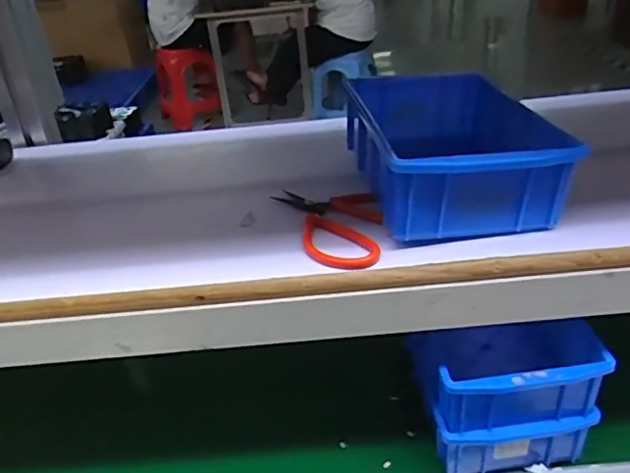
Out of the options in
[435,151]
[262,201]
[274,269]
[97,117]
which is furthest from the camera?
[97,117]

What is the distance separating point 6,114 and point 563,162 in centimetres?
56.7

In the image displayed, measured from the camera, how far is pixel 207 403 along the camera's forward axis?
2.074 ft

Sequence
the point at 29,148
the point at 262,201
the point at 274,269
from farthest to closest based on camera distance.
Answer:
the point at 29,148, the point at 262,201, the point at 274,269

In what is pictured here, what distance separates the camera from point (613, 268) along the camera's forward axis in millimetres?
379

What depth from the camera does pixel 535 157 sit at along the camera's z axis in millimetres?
354

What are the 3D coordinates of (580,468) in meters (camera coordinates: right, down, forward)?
(0.231, 0.202, 0.486)

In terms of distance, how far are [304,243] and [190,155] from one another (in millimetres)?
250

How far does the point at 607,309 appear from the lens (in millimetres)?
396

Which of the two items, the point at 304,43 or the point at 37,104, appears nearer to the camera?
the point at 37,104

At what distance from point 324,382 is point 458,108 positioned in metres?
0.322

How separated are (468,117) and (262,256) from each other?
245mm

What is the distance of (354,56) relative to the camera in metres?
2.643

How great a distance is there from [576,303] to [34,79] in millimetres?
589

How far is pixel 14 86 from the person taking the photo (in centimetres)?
60.2

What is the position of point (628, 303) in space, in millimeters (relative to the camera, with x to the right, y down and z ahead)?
(221, 47, 394)

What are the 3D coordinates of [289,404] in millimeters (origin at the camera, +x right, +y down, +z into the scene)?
(-28, 187, 622)

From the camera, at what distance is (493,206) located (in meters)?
0.377

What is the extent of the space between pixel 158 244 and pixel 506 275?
0.267 m

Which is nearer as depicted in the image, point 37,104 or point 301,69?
point 37,104

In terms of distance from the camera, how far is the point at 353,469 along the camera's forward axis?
0.515 m

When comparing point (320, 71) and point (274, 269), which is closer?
point (274, 269)

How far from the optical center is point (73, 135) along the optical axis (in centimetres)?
255.9
